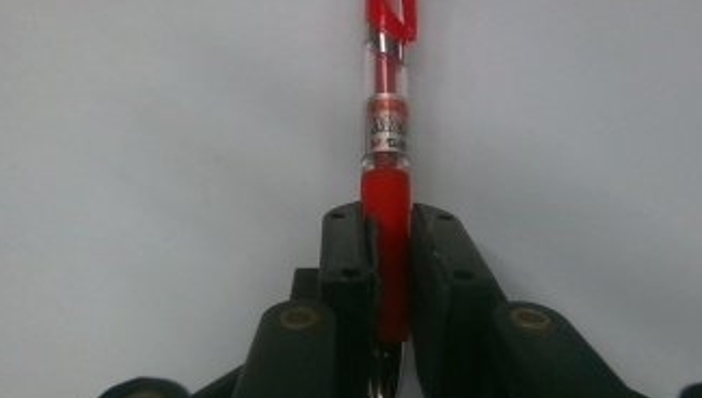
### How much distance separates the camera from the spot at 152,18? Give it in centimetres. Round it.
15 centimetres.

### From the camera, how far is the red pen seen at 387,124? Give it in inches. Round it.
4 inches.

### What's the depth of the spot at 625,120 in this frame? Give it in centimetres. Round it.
14 centimetres.

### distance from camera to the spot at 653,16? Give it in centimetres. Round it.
16 centimetres.

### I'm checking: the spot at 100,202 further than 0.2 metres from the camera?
No.

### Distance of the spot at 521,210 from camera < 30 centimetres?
Yes.

